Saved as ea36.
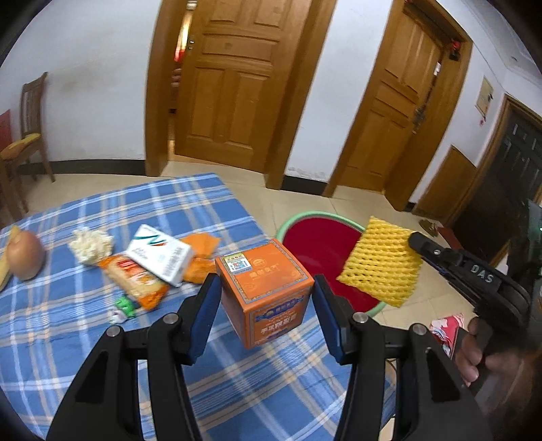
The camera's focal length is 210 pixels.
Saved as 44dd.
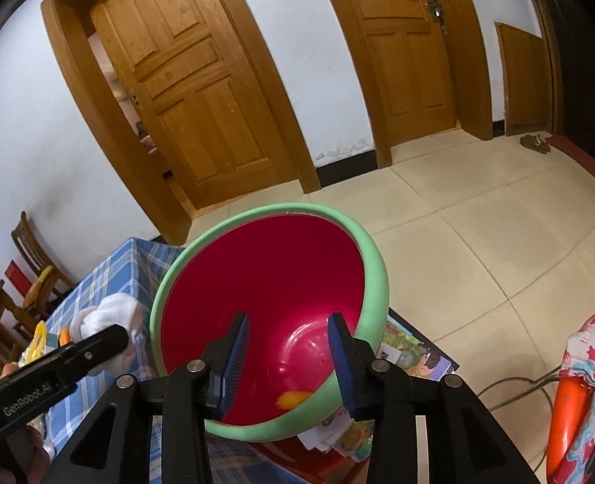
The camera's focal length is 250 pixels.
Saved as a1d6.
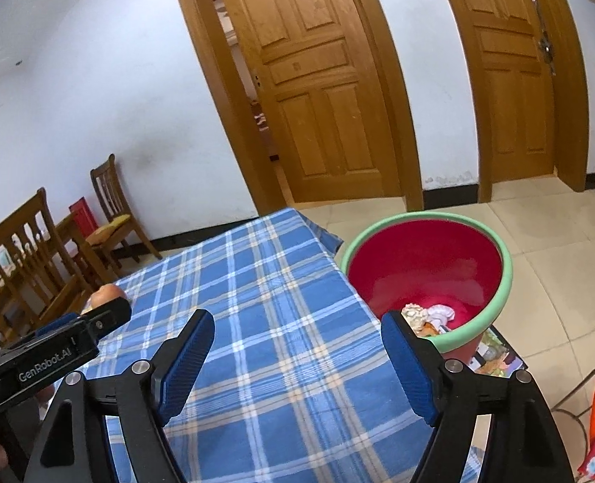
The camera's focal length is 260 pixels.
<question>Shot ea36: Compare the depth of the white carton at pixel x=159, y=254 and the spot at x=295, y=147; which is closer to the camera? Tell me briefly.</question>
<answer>Going with the white carton at pixel x=159, y=254.</answer>
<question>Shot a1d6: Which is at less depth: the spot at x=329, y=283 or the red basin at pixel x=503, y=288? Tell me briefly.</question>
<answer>Should be the red basin at pixel x=503, y=288.</answer>
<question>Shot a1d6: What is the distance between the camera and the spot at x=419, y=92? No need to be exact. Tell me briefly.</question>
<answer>About 101 centimeters.</answer>
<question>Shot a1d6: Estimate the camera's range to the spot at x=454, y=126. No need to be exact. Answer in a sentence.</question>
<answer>The spot at x=454, y=126 sits about 105 centimeters away.</answer>
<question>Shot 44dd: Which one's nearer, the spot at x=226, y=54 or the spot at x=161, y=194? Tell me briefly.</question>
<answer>The spot at x=226, y=54.</answer>
